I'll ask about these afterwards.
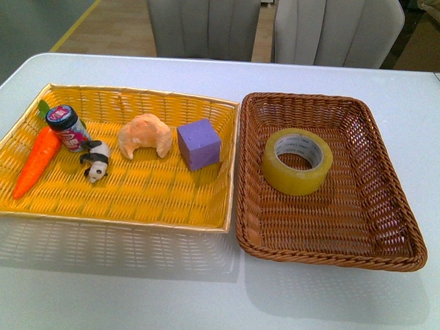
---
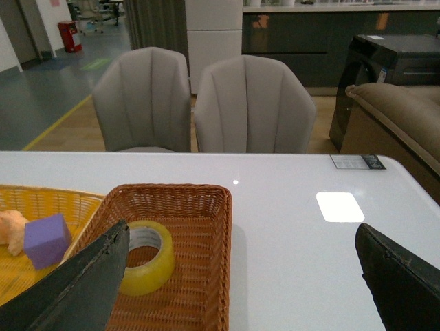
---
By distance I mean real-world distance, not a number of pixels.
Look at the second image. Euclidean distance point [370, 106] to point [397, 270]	1.543 m
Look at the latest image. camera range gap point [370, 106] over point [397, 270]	1.318 m
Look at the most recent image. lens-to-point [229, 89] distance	1.001 m
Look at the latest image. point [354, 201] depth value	0.642 m
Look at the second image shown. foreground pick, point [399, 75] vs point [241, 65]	point [241, 65]
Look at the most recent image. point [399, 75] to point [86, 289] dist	1.866 m
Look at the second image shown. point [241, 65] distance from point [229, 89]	0.100 m
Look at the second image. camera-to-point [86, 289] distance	0.073 m
